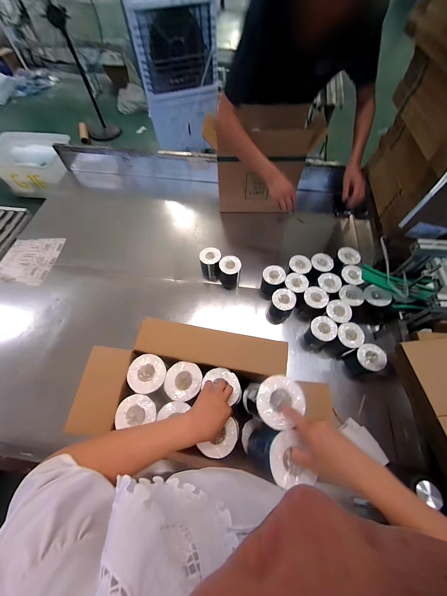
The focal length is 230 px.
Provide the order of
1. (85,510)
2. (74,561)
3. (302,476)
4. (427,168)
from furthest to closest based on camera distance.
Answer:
(427,168)
(302,476)
(85,510)
(74,561)

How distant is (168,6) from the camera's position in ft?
4.976

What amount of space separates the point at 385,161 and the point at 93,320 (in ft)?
4.764

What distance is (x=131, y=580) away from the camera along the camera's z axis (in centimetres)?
14.7

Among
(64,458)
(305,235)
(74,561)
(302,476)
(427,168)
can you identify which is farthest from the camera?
(305,235)

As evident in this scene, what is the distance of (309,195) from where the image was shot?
1494 millimetres

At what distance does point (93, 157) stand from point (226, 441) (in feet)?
5.168

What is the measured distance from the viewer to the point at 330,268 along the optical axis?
3.082 ft

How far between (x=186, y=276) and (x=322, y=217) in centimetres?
101.9

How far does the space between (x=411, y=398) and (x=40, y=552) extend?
846 millimetres

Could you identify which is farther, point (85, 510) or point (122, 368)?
point (122, 368)

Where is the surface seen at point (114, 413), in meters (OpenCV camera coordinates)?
(-0.253, 0.266, 0.522)

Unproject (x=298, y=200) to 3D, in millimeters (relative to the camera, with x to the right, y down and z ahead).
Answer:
(527, -684, 1581)

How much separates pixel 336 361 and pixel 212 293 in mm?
575

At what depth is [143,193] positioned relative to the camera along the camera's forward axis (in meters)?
1.383

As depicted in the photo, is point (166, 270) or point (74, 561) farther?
point (166, 270)

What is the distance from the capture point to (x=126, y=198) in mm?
1429

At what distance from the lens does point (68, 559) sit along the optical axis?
0.181 meters

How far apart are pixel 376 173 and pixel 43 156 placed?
2.684 meters

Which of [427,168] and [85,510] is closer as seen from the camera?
[85,510]

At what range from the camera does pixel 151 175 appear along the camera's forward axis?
1.338 meters

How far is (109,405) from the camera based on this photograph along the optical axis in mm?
524

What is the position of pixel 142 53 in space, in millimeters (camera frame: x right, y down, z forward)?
(-595, -1796, 1665)
